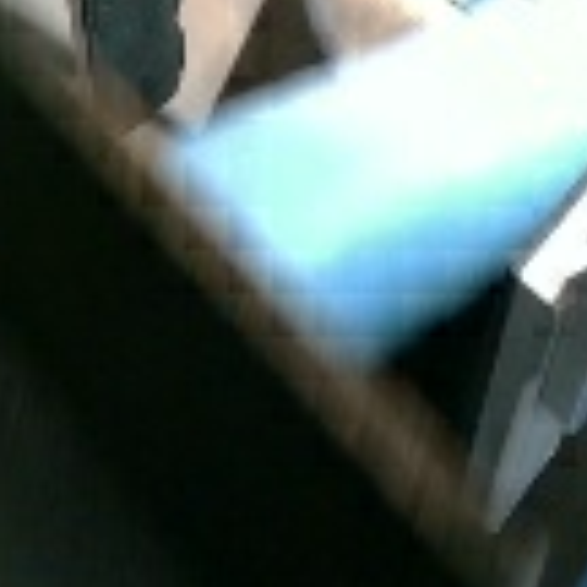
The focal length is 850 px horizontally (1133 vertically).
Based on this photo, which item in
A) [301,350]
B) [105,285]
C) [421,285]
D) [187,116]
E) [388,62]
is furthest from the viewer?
[187,116]

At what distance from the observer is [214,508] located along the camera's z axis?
0.110 m

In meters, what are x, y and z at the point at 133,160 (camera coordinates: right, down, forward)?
(-0.019, -0.012, 0.103)

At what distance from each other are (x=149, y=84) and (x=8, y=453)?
2.75 inches

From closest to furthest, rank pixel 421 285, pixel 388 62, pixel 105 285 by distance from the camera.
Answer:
pixel 105 285 < pixel 421 285 < pixel 388 62

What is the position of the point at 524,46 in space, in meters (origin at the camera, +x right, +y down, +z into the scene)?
(0.044, -0.035, 0.171)

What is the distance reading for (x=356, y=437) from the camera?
87mm

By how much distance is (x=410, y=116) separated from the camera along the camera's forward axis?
0.144 metres

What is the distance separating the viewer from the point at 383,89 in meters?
0.148

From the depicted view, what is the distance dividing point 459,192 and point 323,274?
3.0 centimetres

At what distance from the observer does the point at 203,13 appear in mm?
523

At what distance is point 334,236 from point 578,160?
0.061 m

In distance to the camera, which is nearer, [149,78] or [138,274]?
[138,274]

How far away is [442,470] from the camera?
0.085 metres

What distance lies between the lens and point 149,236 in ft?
0.334

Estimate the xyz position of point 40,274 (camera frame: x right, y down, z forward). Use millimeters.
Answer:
(-37, -2, 125)

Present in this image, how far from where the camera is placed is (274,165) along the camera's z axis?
12.9 centimetres

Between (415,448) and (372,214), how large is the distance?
1.88 inches

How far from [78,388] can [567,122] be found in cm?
9.7

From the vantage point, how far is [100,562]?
0.111 m

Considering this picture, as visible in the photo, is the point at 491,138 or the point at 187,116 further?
the point at 187,116

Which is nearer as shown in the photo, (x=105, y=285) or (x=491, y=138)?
(x=105, y=285)

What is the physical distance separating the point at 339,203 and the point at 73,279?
39 millimetres
